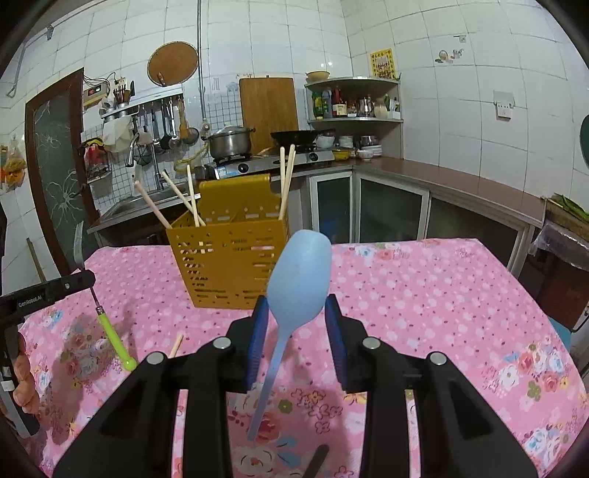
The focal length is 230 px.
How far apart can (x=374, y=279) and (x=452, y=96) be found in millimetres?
1471

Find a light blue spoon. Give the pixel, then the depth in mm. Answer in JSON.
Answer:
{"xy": [297, 275], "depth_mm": 119}

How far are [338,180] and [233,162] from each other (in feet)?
2.020

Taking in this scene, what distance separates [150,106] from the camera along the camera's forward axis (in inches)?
41.15

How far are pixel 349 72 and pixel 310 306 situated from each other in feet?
7.358

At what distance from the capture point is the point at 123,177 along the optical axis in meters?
1.188

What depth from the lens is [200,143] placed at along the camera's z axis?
4.454ft

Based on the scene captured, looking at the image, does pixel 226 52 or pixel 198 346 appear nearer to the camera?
pixel 198 346

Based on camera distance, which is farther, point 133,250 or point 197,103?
point 197,103

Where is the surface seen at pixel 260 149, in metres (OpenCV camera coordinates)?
(-0.257, -0.676, 1.543)

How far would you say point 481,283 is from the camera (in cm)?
28.3

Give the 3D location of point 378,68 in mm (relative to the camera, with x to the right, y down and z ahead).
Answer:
(689, -1430, 1367)

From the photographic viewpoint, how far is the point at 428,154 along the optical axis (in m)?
1.335

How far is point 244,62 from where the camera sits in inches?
49.03

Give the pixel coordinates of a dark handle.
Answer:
[317, 459]

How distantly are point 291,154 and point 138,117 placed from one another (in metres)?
1.471

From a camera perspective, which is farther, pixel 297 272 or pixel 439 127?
pixel 439 127

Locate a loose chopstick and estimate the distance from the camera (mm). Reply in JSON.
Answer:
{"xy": [175, 345], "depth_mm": 239}

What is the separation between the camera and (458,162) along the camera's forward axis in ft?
3.724

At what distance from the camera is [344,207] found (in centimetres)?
140.9
